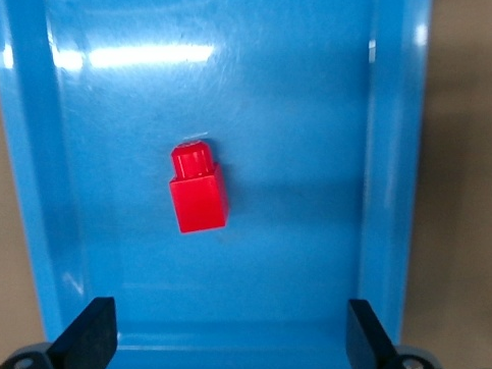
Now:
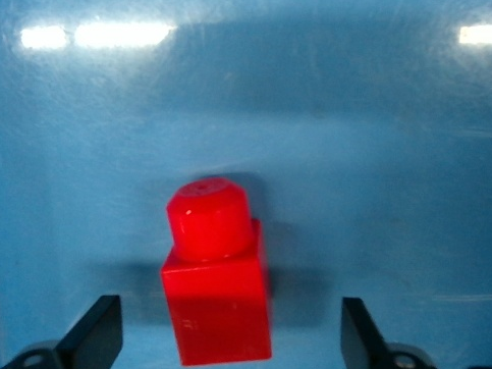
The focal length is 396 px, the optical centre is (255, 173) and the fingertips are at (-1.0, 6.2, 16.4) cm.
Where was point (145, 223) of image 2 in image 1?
[159, 168]
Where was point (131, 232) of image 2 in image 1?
[152, 174]
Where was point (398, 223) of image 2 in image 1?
[291, 162]
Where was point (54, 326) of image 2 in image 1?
[113, 233]
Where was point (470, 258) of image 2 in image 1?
[331, 179]
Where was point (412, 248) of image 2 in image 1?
[299, 174]
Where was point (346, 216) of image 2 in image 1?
[263, 159]
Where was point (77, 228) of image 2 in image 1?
[124, 173]
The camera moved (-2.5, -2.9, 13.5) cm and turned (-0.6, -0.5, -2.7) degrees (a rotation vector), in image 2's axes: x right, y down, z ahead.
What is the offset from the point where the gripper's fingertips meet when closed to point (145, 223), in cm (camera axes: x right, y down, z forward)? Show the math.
Match in image 1: (159, 168)
Lens distortion: small
Without the rotation = (159, 168) rotated by (0.6, 0.5, 2.7) degrees = (163, 159)
Parallax in y = 159 - 223 = -64 px
Pixels from centre = 159 - 173 = -14 px
Depth = (focal length * move down - pixels from centre * move ahead) / parallax = (396 * (-2.9) - (-14) * 13.5) / (-64) = (-1148.4 - (-189)) / (-64) = -959.4 / (-64) = 15.0 cm
Right of the camera = (x - centre x) * depth / focal length = (145 - 255) * 15.0 / 396 = -4.2 cm
Down from the camera = (y - centre y) * depth / focal length = (223 - 173) * 15.0 / 396 = 1.9 cm
Offset = (right, down, depth) - fingertips = (-4.2, 1.9, 15.0) - (-1.0, 6.2, 16.4) = (-3.2, -4.3, -1.4) cm
Between the fingers? no
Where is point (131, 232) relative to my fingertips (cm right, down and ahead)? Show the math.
Match in image 1: (152, 174)
Lens distortion: small
Without the rotation = (152, 174) rotated by (0.6, 0.5, 2.7) degrees = (156, 165)
Parallax in y = 165 - 232 = -67 px
Pixels from centre = 165 - 173 = -8 px
Depth = (focal length * move down - pixels from centre * move ahead) / parallax = (396 * (-2.9) - (-8) * 13.5) / (-67) = (-1148.4 - (-108)) / (-67) = -1040.4 / (-67) = 15.5 cm
Right of the camera = (x - centre x) * depth / focal length = (131 - 255) * 15.5 / 396 = -4.9 cm
Down from the camera = (y - centre y) * depth / focal length = (232 - 173) * 15.5 / 396 = 2.3 cm
Offset = (right, down, depth) - fingertips = (-4.9, 2.3, 15.5) - (-1.0, 6.2, 16.4) = (-3.9, -3.9, -0.9) cm
Between the fingers? no
